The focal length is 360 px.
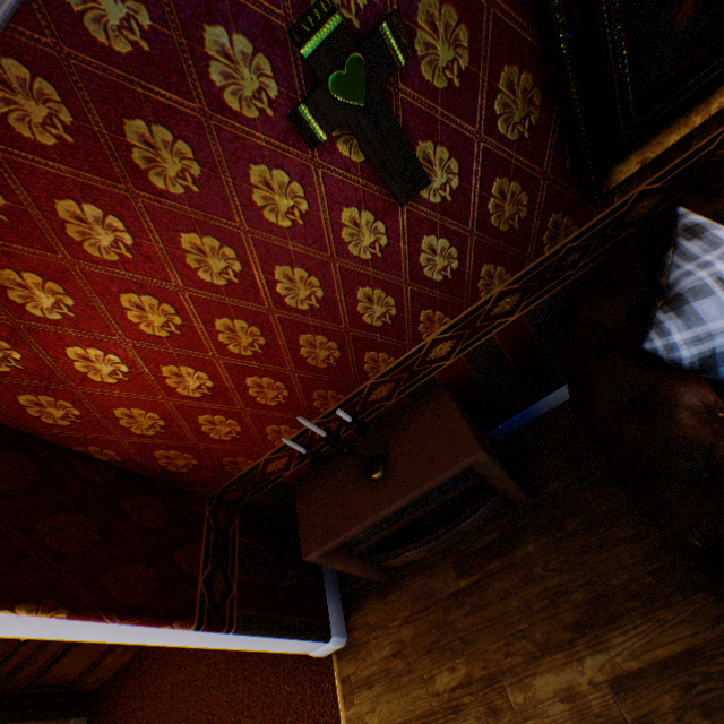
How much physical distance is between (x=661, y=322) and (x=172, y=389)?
2078mm

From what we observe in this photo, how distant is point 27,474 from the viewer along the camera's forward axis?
1.61m

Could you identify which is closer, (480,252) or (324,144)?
(324,144)

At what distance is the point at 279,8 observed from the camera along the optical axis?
3.37 feet

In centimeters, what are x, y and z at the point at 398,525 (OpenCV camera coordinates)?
(22, 99, 219)

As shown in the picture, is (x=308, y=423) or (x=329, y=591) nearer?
(x=308, y=423)

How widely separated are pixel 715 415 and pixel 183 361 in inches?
81.2

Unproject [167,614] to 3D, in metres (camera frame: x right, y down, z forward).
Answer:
(-0.93, 1.21, 1.73)

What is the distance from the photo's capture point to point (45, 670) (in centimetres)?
339

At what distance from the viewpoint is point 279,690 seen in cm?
265

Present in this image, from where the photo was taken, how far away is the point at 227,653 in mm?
3094

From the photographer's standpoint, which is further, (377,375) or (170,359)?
(377,375)

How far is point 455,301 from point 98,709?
17.1 feet

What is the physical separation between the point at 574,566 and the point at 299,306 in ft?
6.85

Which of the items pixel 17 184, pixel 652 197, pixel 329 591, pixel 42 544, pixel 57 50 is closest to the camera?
pixel 57 50

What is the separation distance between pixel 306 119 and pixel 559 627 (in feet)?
8.70

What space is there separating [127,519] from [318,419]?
1.08m

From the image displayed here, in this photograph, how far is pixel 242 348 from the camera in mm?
1698

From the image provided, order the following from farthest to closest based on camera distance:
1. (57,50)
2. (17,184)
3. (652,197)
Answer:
(652,197)
(17,184)
(57,50)

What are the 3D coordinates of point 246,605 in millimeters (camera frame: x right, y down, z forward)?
(-669, 1406, 2088)

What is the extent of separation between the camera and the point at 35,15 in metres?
0.93

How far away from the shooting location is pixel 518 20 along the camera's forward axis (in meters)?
1.17

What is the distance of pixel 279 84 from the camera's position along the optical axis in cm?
113
